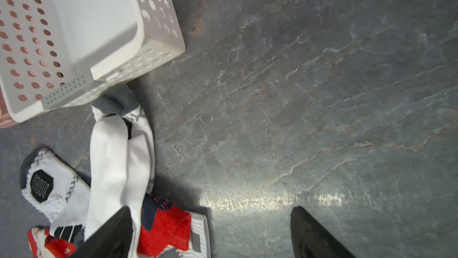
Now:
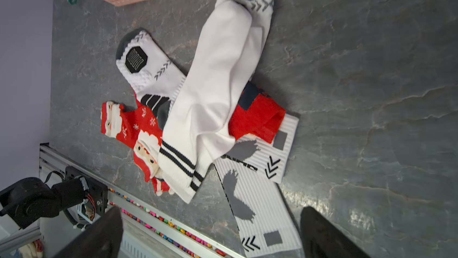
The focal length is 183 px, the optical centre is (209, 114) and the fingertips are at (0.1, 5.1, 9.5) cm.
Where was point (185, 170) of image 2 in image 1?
out of view
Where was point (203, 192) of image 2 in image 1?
out of view
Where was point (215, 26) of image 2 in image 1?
[99, 145]
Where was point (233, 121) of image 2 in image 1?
[143, 243]
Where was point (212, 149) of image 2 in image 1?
out of view
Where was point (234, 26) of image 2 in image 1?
[111, 148]
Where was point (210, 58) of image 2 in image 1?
[103, 181]
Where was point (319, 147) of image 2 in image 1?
[232, 236]
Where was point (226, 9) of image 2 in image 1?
[100, 131]
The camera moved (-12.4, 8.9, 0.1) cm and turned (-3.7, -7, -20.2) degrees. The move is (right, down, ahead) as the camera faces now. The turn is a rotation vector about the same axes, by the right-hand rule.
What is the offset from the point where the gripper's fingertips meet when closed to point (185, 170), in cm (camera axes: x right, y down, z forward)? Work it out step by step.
Match in image 1: out of view, so can't triangulate
Depth ≈ 29.1 cm
Right of the camera ≈ -3.9 cm
Down from the camera ≈ 8.3 cm
Offset = (right, down, depth) − fingertips = (-3.9, 8.3, 29.1) − (0.1, 5.1, 9.5) = (-4.0, 3.2, 19.6) cm
Is that point where the fingertips would close? no
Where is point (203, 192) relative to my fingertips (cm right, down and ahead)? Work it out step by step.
Match in image 1: out of view, so can't triangulate
Depth ≈ 30.5 cm
Right of the camera ≈ -1.1 cm
Down from the camera ≈ 12.1 cm
Offset = (right, down, depth) − fingertips = (-1.1, 12.1, 30.5) − (0.1, 5.1, 9.5) = (-1.2, 7.0, 21.0) cm
Is that point where the fingertips would close? no
